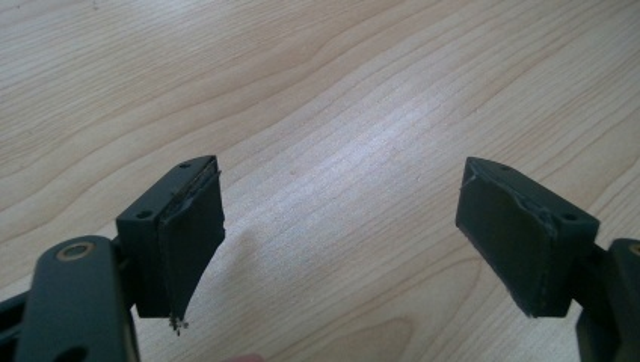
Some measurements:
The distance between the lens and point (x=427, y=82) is 16.6cm.
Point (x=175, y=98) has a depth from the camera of 15.2cm.
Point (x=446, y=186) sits 14.6cm from the camera.
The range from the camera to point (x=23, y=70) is 15.1cm.
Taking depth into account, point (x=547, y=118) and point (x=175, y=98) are 18.2cm apart.
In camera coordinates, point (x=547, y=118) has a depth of 16.4cm.
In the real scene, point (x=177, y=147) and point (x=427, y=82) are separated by 12.5cm, point to point.
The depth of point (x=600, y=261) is 6.9cm.
